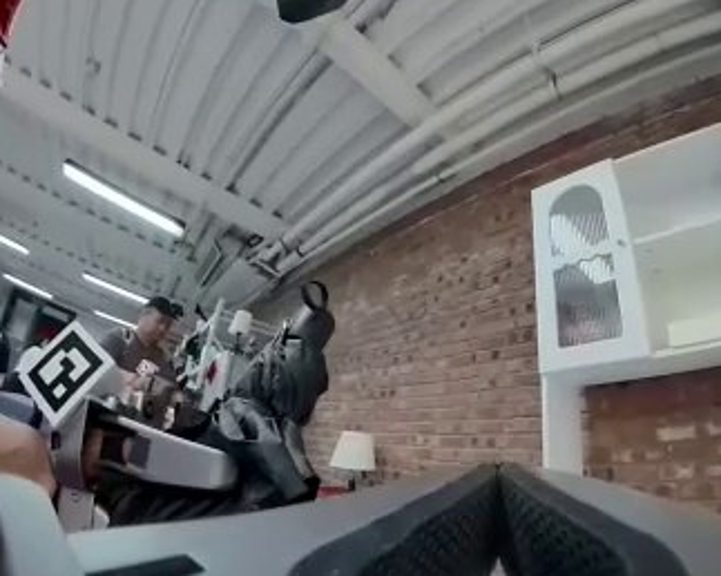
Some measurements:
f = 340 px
Operator: Give me the range from the camera to the spot at (x=454, y=373). Reply in plain English.
Robot: Around 146 cm.
Operator: Quick check: how far is the spot at (x=527, y=273) from the spot at (x=666, y=210)? Reply in plain English.
Robot: ~63 cm
Operator: Determine whether the spot at (x=646, y=351) is positioned farther from the camera than the spot at (x=666, y=210). Reply YES or NO.
Robot: NO
Operator: Estimate depth: the spot at (x=623, y=164). Reply in plain English.
Robot: Approximately 81 cm.
